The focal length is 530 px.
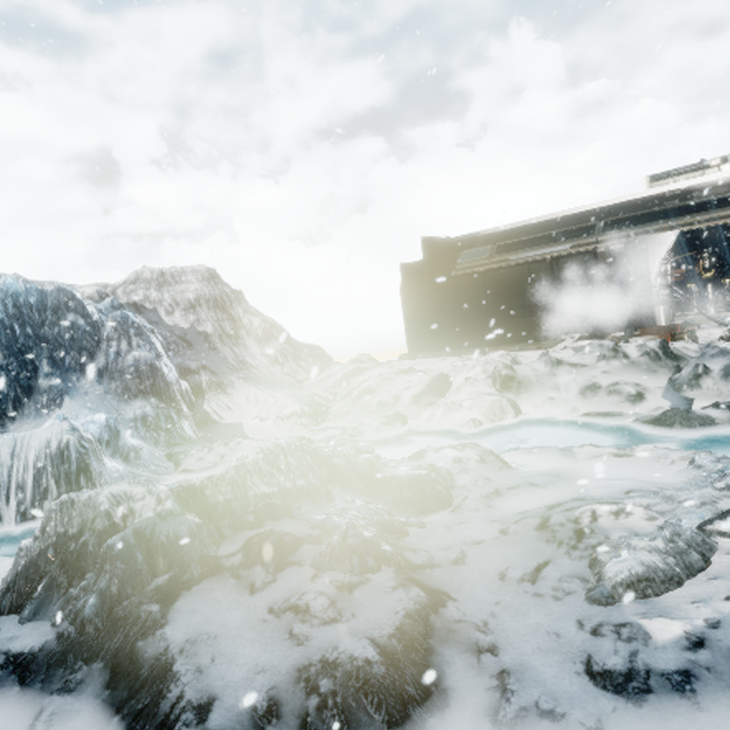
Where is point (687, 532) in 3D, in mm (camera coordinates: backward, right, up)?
(-4716, 2721, -1412)

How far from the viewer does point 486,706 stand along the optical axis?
11.2 feet

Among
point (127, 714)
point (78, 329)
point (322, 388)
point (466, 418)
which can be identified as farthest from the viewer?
point (322, 388)

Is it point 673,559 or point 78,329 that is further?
point 78,329

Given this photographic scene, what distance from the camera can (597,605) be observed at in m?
4.15

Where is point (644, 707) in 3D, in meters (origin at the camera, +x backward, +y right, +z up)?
(-3.26, 1.61, -1.98)

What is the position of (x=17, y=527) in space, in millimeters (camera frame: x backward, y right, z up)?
(-8266, -5563, -2589)

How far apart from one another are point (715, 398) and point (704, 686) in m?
8.68

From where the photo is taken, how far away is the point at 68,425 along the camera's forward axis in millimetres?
9599

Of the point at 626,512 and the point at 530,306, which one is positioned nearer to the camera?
the point at 626,512

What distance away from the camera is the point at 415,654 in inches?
148

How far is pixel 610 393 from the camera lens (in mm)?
11381

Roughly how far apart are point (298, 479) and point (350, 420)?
300 inches

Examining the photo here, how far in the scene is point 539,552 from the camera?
16.8 feet

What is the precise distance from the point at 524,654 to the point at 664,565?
1463mm

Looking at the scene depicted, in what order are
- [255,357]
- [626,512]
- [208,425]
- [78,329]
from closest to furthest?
[626,512], [208,425], [78,329], [255,357]

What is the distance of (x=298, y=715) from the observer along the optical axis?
3335 mm

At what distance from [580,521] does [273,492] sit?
3.14 m

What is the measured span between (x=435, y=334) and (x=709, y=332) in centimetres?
865

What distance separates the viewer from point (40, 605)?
4804 mm

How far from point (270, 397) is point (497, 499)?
372 inches

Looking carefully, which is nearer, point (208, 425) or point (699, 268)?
point (208, 425)

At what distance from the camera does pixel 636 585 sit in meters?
4.25
